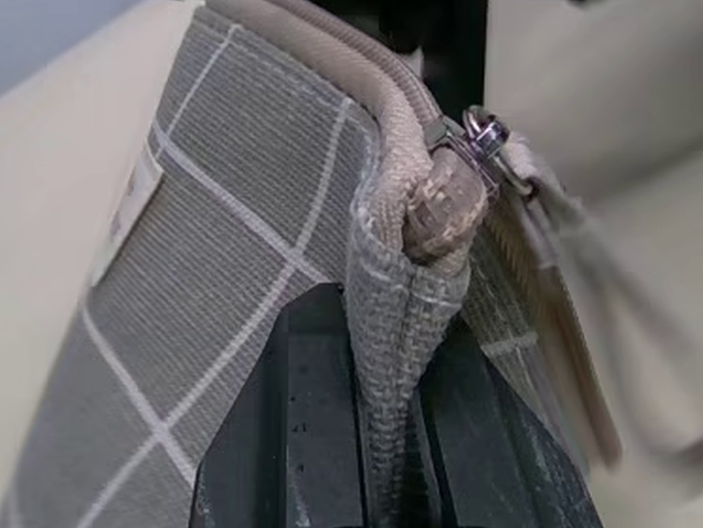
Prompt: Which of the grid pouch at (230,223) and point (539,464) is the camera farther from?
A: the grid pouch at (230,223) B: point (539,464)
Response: A

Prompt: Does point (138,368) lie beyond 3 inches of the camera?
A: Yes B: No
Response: A

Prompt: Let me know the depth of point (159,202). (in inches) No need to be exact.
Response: 6 inches.

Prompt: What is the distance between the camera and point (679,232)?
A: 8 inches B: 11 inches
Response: A

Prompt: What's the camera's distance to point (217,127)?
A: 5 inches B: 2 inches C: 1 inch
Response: A

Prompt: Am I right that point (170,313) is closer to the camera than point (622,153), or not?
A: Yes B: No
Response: A

